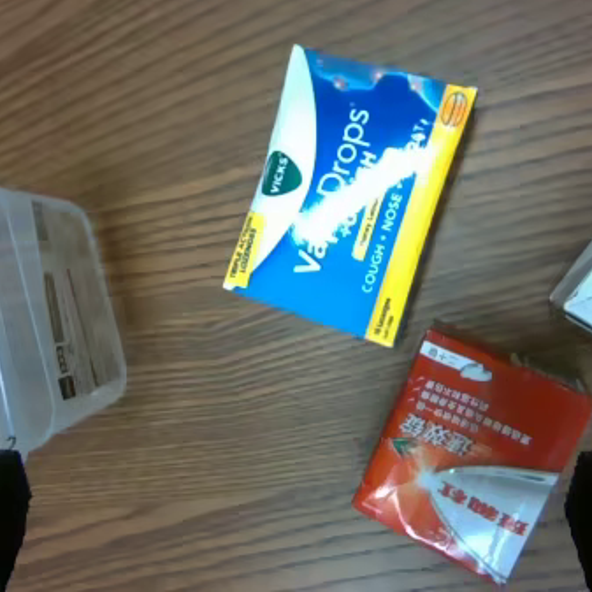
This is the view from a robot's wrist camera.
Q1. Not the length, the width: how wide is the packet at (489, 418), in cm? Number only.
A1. 6.8

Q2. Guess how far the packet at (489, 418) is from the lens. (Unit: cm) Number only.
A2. 23.0

